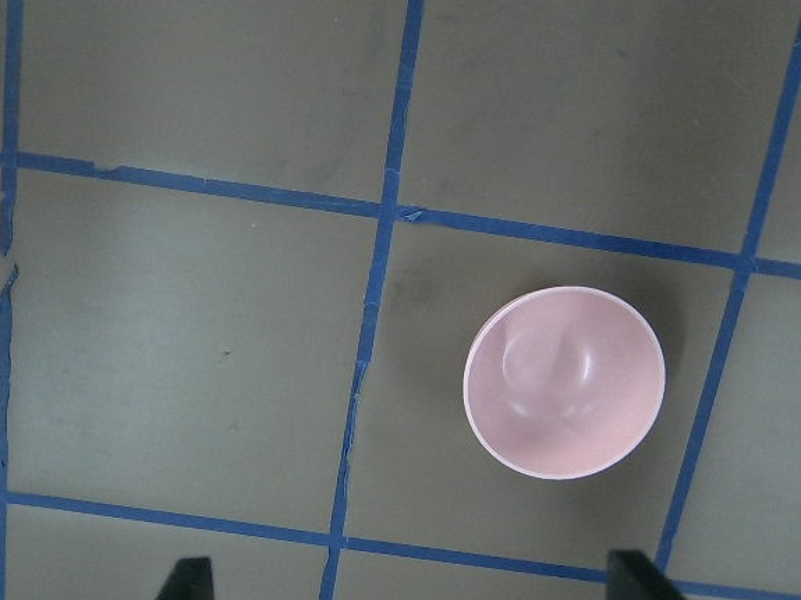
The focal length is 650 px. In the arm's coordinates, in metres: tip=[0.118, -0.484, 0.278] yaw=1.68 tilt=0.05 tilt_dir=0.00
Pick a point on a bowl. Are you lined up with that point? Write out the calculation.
Bowl: at (566, 383)
Where the gripper would land: (381, 356)
Offset right in the image ≈ 0.125 m
Offset up in the image ≈ -0.022 m
Image right, in the arm's axes = (cos(yaw), sin(yaw)) = (cos(1.68), sin(1.68)) = (-0.109, 0.994)
Image up, in the arm's axes = (-sin(yaw), cos(yaw)) = (-0.994, -0.109)
Move = offset right · image right + offset up · image up = 0.125 · (-0.109, 0.994) + (-0.022) · (-0.994, -0.109) = (0.008, 0.127) m
New position = tip + move = (0.118, -0.484) + (0.008, 0.127) = (0.126, -0.357) m
Distance to move = √(0.008² + 0.127²) = 0.127 m
Lined up (within 0.02 m)? 0.127 ≥ 0.02, so no
